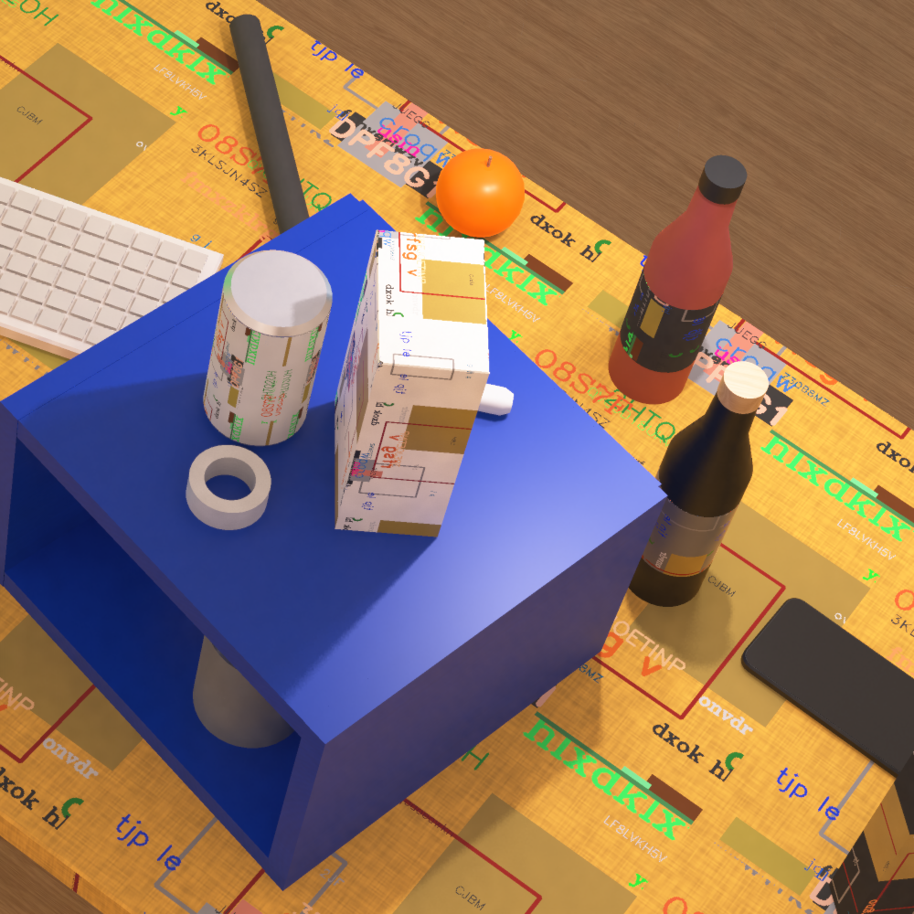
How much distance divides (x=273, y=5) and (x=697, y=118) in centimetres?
53.4

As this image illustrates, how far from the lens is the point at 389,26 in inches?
133.45

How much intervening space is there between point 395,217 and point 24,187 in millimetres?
283

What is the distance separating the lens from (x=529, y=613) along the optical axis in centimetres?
175.0

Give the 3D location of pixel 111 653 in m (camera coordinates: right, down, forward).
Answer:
(-0.230, 0.130, 1.849)

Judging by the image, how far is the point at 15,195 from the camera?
2.06 m

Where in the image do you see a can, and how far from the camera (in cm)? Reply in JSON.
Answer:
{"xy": [266, 347], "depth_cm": 166.4}

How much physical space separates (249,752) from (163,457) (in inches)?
8.64

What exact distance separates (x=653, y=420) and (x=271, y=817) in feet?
1.50

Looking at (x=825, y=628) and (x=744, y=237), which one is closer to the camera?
(x=825, y=628)

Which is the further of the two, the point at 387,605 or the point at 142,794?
the point at 142,794

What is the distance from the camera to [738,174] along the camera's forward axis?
6.262 ft

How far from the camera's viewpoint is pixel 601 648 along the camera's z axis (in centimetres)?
193.8

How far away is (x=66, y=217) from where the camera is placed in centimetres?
205.6

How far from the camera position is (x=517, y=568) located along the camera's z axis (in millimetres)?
1733

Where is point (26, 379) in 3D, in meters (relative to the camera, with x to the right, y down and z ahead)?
(-0.308, -0.055, 1.986)

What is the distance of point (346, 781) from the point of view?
1.72 m
